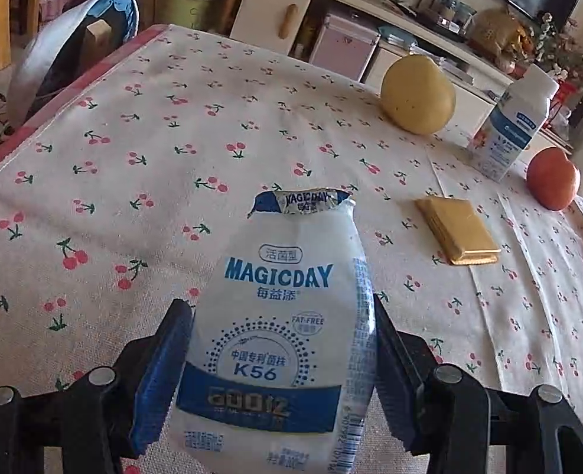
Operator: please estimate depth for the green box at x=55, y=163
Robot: There isn't a green box in this view.
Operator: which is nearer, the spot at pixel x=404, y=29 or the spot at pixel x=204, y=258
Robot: The spot at pixel x=204, y=258
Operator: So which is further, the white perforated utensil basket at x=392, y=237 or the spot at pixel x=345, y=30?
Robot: I don't see the white perforated utensil basket anywhere in the frame.
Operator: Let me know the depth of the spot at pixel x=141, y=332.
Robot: About 13.0 cm
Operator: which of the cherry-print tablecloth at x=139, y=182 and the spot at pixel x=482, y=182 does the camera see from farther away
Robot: The spot at pixel x=482, y=182
